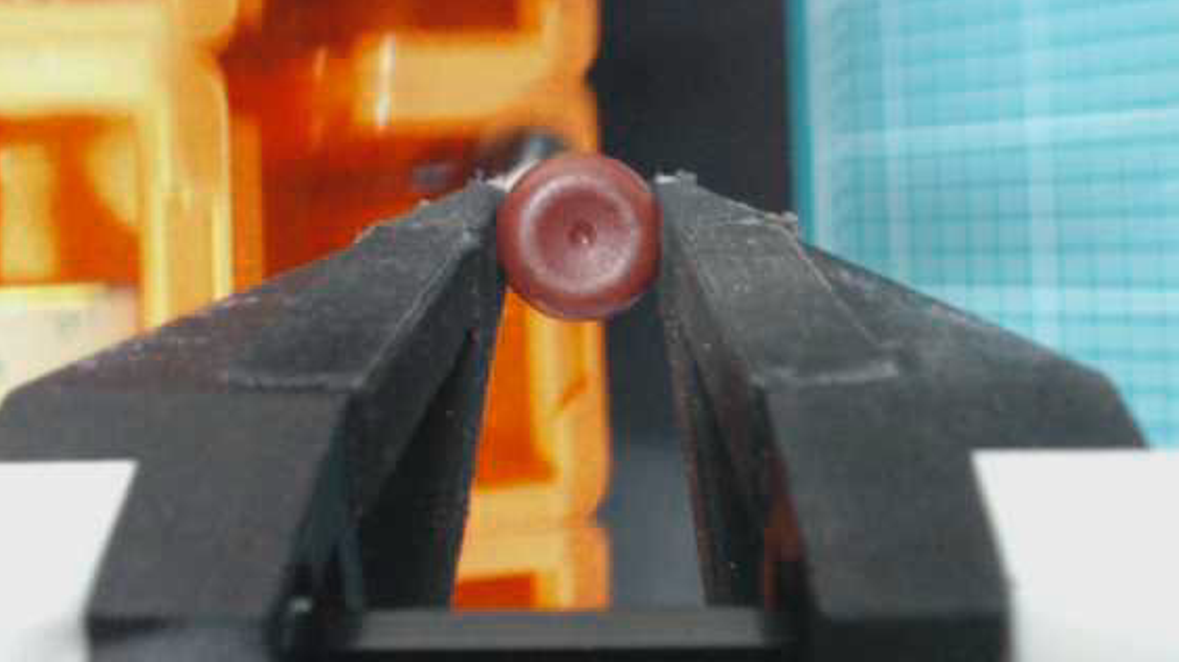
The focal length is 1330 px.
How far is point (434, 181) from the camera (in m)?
0.34
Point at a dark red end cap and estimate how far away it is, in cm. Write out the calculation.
Pixel: (576, 235)
Edge pixels: (579, 156), (579, 321)
Apparent size = 321 - 156 = 165 px
Actual size ≈ 1.8 cm
Distance = focal length * actual size / apparent size = 1330 * 1.8 / 165 = 14.5 cm
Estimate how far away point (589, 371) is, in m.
0.33
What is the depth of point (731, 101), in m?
0.48
